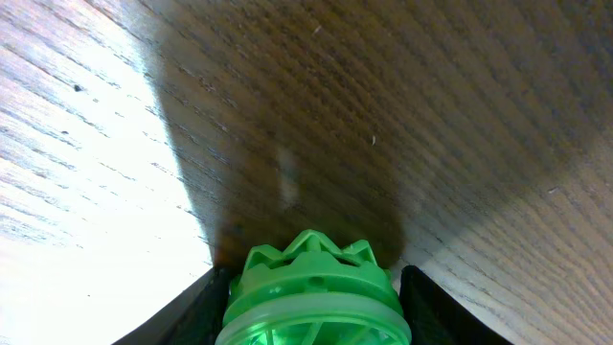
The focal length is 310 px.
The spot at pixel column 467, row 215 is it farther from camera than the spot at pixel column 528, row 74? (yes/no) yes
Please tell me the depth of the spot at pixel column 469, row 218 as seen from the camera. 89 mm
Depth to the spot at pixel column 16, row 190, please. 73 mm
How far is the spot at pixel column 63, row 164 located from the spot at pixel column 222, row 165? 36 mm
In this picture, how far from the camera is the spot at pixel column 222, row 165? 73 mm
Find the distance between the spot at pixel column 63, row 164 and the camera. 70 mm
